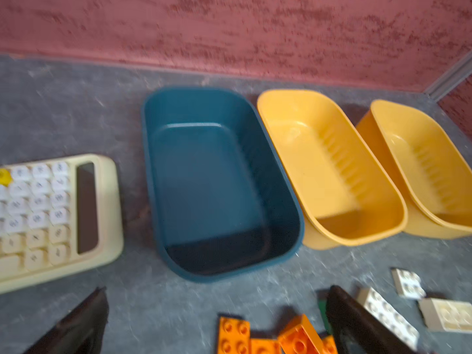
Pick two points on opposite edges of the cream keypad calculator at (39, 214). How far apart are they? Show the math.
Physical size ≈ 12.5 cm
Opposite edges: (32, 162), (48, 280)
Size in the image = √((48 - 32)² + (280 - 162)²) = 119 px
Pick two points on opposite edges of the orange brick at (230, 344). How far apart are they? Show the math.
Physical size ≈ 3.2 cm
Opposite edges: (217, 344), (249, 345)
Size in the image = √((249 - 217)² + (345 - 344)²) = 32 px
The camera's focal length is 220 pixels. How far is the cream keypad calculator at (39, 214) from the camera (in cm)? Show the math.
Distance from the camera = focal length × physical size / size in the image = 220 × 12.5 / 119 = 23.1 cm
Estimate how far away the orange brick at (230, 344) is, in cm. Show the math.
Distance from the camera = focal length × physical size / size in the image = 220 × 3.2 / 32 = 22.0 cm
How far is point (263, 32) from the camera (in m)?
0.440
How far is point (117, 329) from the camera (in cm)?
21.3
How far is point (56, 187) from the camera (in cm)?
24.2
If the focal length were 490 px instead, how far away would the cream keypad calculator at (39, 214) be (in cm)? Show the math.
Distance from the camera = focal length × physical size / size in the image = 490 × 12.5 / 119 = 51.5 cm
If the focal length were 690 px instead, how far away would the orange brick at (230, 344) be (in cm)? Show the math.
Distance from the camera = focal length × physical size / size in the image = 690 × 3.2 / 32 = 69.0 cm
